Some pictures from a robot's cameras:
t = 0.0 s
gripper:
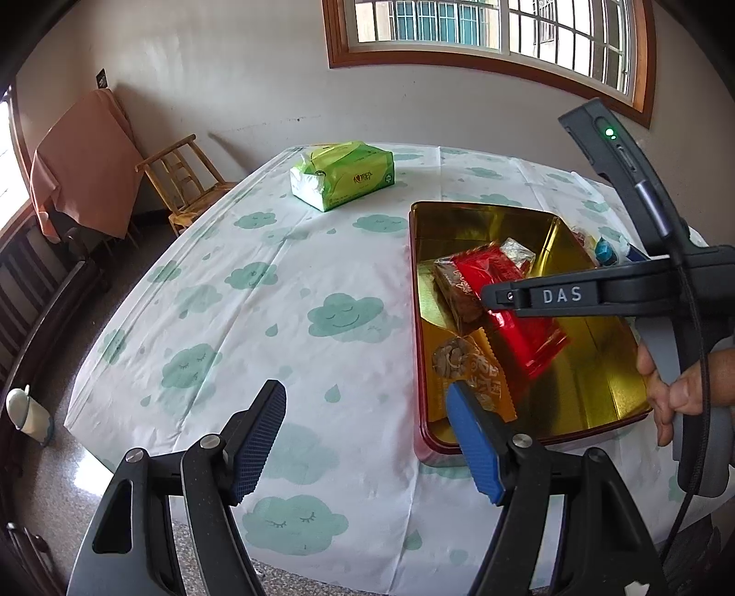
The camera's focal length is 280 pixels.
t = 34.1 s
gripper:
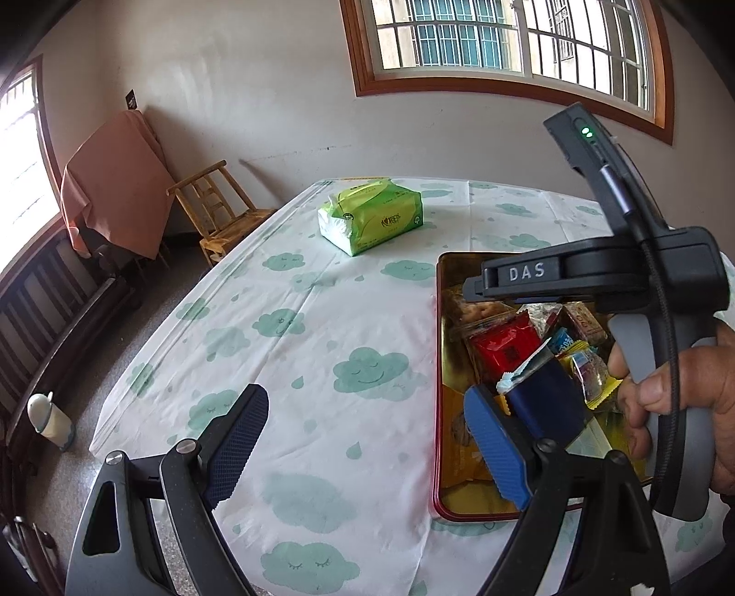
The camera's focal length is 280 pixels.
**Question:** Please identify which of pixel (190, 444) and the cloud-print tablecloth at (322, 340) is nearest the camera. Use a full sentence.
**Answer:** Between pixel (190, 444) and the cloud-print tablecloth at (322, 340), the one more in the foreground is pixel (190, 444).

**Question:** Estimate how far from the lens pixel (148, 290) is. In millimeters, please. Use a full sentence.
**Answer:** The photo places pixel (148, 290) at a depth of 1640 mm.

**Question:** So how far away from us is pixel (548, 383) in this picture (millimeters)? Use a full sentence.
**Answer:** The estimated depth of pixel (548, 383) from the camera is 161 mm.

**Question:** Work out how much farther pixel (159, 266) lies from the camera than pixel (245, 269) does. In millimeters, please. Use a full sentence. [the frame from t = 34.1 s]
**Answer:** Along the optical axis, pixel (159, 266) is offset behind pixel (245, 269) by 1419 mm.

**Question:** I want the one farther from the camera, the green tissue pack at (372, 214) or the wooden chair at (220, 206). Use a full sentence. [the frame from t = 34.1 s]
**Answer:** Of the two, the green tissue pack at (372, 214) and the wooden chair at (220, 206), the farther is the wooden chair.

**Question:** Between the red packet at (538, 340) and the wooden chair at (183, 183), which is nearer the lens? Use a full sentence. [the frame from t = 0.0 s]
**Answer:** When the wooden chair at (183, 183) and the red packet at (538, 340) are compared by distance to the camera, the closer is the red packet.

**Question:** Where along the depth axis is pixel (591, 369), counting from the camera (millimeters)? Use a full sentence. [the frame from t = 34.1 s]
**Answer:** The z-distance from the camera to pixel (591, 369) is 158 mm.

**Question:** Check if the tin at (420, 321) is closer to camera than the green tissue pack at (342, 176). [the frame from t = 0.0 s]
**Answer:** Yes

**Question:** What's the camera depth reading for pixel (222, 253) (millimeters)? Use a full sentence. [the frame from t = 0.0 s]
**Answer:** Along the camera's viewing axis, pixel (222, 253) is 324 mm out.

